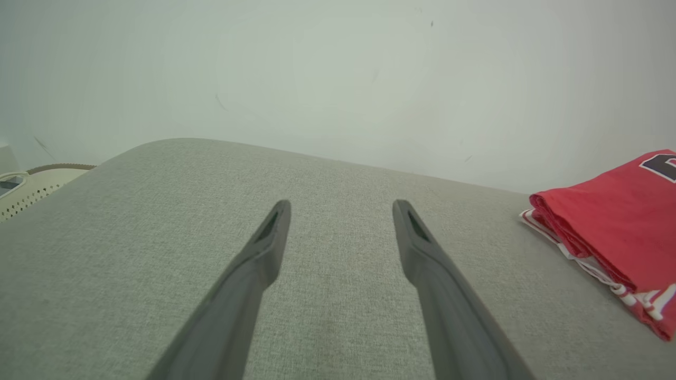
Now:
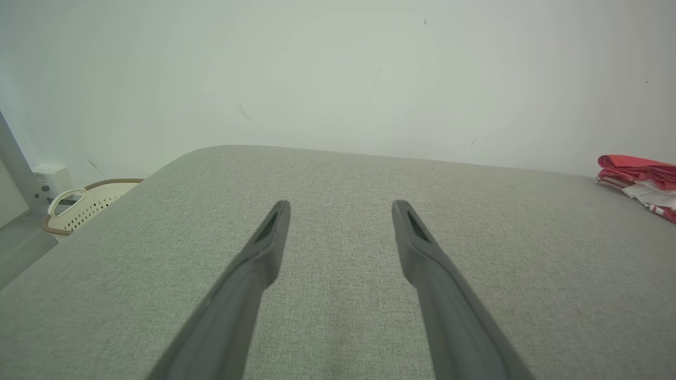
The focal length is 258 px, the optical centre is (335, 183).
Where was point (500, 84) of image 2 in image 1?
[506, 99]
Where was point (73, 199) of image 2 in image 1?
[15, 182]
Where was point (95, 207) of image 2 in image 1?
[38, 193]
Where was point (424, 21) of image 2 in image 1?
[433, 19]
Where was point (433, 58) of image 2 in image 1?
[438, 62]
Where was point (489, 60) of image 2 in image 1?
[498, 72]
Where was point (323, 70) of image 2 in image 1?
[314, 62]
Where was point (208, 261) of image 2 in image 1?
[127, 313]
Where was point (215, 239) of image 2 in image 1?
[144, 277]
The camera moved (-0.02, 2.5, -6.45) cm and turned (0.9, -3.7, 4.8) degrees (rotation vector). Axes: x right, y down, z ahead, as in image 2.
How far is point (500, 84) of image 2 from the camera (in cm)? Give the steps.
Match in image 1: (506, 99)
Lens distortion: small
With the camera's turn undone = (506, 99) rotated by (-0.9, 3.7, -4.8) degrees = (522, 84)
Disparity in x = 522 − 500 = 22 px
Pixels from centre = 522 − 335 = 187 px
Depth = (focal length × move right − pixels from centre × move ahead) ÷ disparity = (258 × (-0.02) − 187 × (-6.45)) ÷ 22 = (-5.16 − (-1206.15)) ÷ 22 = 1200.99 ÷ 22 = 54.6 cm
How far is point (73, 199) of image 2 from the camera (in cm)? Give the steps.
Match in image 1: (15, 182)
Lens distortion: too large to triangulate
Depth by eye ≈ 60.8 cm
